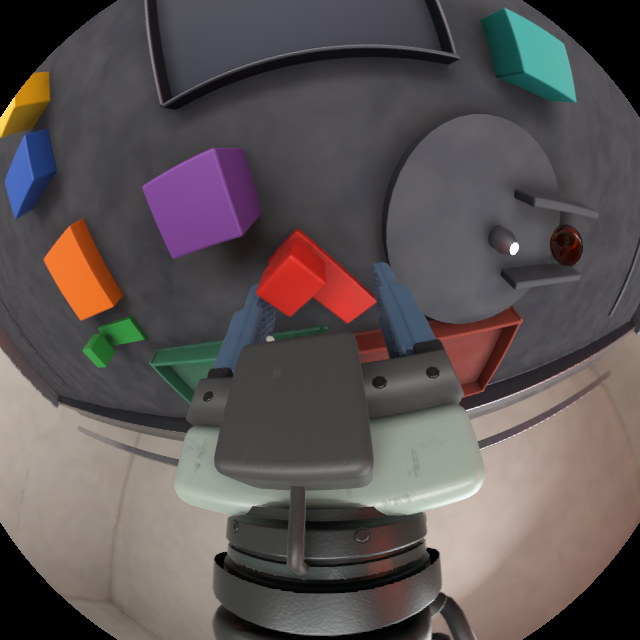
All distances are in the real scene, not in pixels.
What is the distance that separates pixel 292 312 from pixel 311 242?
53 millimetres

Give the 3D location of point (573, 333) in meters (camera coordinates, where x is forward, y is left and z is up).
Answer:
(0.240, -0.487, -0.026)

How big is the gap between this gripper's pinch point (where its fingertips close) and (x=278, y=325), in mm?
76

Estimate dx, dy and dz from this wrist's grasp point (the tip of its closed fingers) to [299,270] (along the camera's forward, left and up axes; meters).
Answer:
(-0.034, 0.012, 0.006)

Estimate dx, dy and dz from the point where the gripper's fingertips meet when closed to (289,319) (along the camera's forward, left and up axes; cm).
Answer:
(5.4, 2.9, -2.1)

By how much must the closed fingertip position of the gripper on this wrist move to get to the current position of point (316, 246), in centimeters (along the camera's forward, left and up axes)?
(0.1, 0.3, 3.1)

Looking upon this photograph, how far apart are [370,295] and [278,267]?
0.09 metres

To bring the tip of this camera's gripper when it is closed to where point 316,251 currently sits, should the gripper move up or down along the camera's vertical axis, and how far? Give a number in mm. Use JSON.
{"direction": "up", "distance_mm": 28}

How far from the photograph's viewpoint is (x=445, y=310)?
18.6cm

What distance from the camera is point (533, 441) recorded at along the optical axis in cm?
137.0

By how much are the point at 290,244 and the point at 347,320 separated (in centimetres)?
9.3

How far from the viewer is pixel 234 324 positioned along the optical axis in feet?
0.40

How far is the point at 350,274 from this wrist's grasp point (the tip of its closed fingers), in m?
0.03

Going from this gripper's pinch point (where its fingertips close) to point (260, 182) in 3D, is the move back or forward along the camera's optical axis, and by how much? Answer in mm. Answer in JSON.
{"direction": "back", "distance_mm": 26}

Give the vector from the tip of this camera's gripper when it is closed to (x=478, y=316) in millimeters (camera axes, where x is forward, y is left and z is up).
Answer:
(35, -159, -18)

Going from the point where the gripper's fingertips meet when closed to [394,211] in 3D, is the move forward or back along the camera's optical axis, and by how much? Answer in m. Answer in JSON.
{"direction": "back", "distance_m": 0.025}

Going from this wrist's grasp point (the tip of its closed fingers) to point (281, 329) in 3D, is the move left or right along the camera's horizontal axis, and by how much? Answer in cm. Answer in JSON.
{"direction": "left", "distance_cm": 3.8}

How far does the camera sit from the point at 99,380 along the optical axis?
32.0 centimetres

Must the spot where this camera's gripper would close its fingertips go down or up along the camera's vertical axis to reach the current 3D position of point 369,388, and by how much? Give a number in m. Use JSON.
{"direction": "down", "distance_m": 0.042}

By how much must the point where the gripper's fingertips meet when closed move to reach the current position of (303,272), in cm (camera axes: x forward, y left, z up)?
(-3.3, 1.0, 0.5)
